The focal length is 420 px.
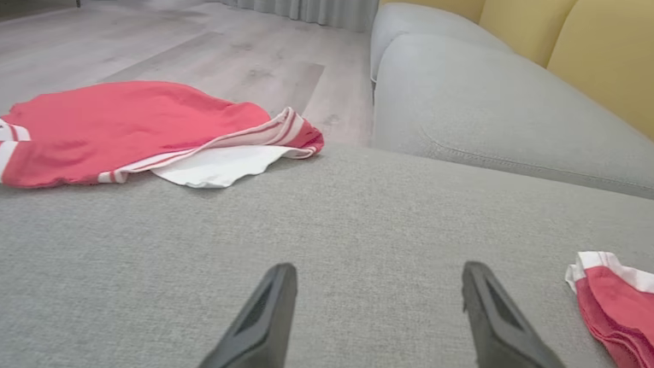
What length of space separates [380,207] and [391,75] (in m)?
0.94

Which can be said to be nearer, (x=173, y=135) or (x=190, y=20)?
(x=173, y=135)

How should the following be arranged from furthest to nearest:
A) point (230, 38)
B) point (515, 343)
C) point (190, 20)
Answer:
point (190, 20), point (230, 38), point (515, 343)

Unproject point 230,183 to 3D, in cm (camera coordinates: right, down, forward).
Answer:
(-7.5, 0.0, 34.2)

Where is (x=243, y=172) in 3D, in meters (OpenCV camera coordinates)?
(-0.067, -0.008, 0.358)

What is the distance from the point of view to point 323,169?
39.0cm

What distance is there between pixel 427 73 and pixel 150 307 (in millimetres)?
889

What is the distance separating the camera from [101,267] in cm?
24.8

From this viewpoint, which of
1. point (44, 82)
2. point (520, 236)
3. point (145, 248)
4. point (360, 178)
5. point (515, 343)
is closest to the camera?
point (515, 343)

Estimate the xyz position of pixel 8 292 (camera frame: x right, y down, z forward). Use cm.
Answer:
(-16.6, 5.7, 22.8)

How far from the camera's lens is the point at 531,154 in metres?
0.64

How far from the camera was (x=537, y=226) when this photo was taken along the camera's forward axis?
33.8 cm

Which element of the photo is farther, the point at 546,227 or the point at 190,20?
the point at 190,20

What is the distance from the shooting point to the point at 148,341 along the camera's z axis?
0.21 m

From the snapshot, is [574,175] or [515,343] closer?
[515,343]

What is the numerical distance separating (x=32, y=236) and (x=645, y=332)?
1.192 ft

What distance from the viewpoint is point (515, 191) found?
408mm

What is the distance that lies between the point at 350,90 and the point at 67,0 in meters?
1.99

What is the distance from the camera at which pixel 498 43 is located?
1748 mm

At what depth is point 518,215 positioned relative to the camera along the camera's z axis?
0.35 m

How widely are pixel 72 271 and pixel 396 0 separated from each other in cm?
283.6

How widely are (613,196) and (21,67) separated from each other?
194.1 centimetres

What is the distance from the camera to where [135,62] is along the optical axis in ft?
6.32
